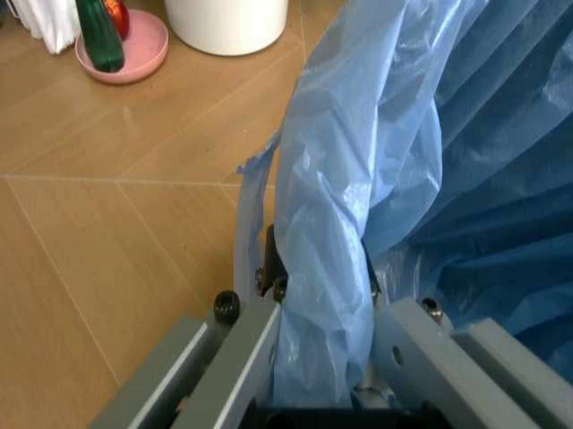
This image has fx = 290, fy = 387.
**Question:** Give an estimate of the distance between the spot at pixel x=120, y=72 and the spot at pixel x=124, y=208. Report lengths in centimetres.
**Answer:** Just about 27.3 cm.

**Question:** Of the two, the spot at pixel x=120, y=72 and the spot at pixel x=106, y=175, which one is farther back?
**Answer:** The spot at pixel x=120, y=72, I'd say.

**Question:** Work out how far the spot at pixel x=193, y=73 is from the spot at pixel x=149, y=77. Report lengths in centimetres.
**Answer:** I get 10.0 cm.

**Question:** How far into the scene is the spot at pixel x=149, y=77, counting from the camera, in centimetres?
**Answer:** It's about 67.5 cm away.

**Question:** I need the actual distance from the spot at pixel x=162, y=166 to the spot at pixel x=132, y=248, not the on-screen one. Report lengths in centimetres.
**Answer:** roughly 14.0 cm

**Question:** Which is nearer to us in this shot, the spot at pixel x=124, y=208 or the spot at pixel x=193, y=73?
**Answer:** The spot at pixel x=124, y=208 sits closer.

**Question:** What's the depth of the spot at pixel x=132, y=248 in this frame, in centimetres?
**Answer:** The spot at pixel x=132, y=248 sits about 48.3 cm away.

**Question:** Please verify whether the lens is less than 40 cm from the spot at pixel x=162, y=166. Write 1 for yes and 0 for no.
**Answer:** 0

